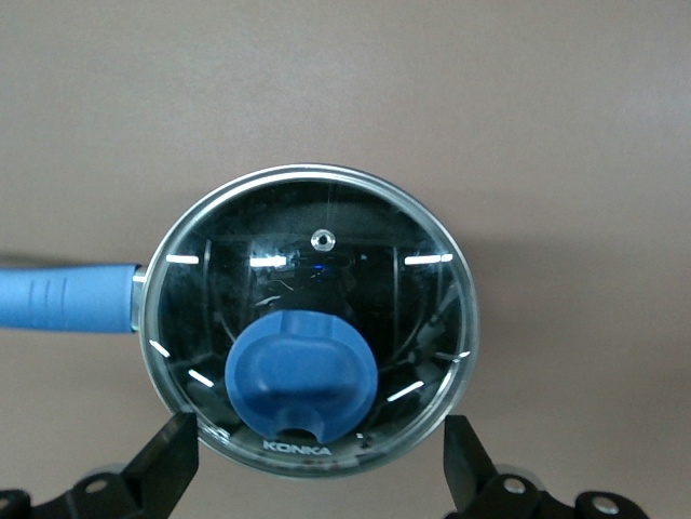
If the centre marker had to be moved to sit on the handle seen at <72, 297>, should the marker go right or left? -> left
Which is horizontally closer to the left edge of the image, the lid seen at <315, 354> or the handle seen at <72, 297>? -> the handle
